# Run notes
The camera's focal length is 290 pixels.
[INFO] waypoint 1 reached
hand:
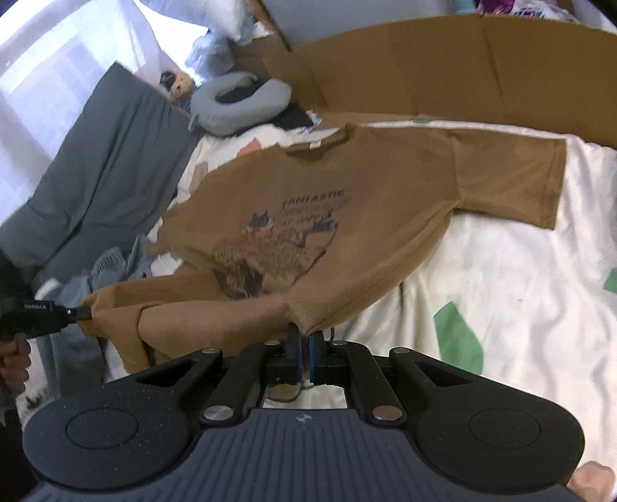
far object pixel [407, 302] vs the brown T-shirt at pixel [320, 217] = brown T-shirt at pixel [320, 217]
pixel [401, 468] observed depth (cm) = 4.0
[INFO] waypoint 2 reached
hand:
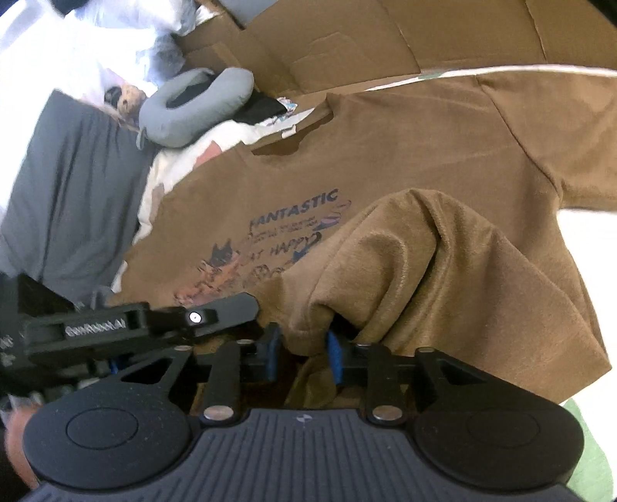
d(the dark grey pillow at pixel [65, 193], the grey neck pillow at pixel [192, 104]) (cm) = 37.0
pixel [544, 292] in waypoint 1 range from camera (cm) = 20.7
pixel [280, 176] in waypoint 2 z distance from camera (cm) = 34.0
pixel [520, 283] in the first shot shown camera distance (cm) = 22.9
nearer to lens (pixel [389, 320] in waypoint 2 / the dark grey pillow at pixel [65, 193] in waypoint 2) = pixel [389, 320] in waypoint 2
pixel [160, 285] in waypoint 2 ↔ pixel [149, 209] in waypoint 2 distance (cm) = 29.7
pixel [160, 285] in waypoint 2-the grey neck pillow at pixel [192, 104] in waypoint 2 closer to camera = pixel [160, 285] in waypoint 2
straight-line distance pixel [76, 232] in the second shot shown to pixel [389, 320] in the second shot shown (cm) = 70.2
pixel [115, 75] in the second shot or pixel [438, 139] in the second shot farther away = pixel [115, 75] in the second shot
